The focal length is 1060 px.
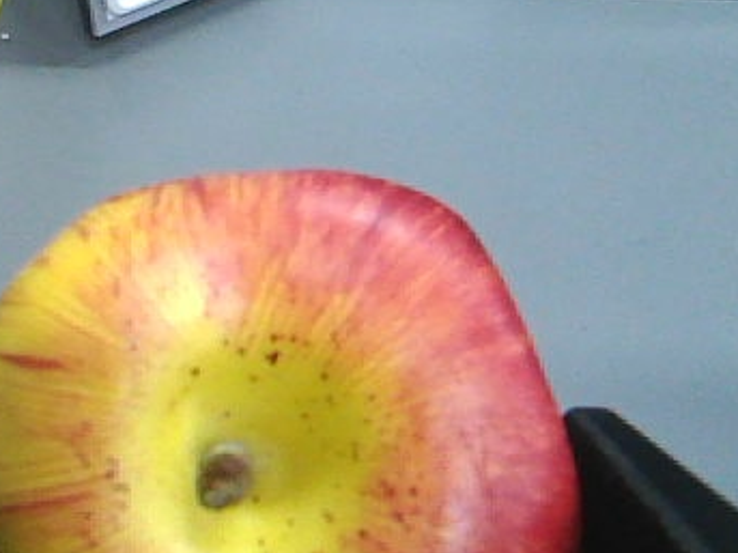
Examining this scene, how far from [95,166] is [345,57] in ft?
1.446

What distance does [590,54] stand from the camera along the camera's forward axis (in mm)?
1708

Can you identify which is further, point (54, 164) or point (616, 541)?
point (54, 164)

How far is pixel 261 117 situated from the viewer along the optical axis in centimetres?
159.1

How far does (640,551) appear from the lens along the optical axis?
100 mm

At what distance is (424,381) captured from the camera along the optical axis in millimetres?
105

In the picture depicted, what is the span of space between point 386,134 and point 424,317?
1488 millimetres

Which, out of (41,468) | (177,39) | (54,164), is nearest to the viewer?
(41,468)

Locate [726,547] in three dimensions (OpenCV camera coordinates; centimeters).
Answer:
(2.9, 2.2, 9.2)

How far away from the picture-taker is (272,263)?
0.351 ft

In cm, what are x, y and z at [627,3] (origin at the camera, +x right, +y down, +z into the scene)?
(42.5, -45.4, 179.0)

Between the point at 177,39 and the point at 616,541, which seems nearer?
the point at 616,541

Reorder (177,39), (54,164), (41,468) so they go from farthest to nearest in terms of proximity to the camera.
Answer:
1. (177,39)
2. (54,164)
3. (41,468)

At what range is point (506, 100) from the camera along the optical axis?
163.5 cm

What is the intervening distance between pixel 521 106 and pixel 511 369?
1558 millimetres

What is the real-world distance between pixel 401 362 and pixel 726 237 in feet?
4.796

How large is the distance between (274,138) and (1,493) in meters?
1.484

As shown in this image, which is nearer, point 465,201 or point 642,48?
point 465,201

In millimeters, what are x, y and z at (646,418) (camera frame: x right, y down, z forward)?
(325, 167, 1310)

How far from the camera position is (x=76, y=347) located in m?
0.102

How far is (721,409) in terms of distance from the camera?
1.319 m

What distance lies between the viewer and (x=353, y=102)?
1.622 meters

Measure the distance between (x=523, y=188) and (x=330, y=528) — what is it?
4.748 feet
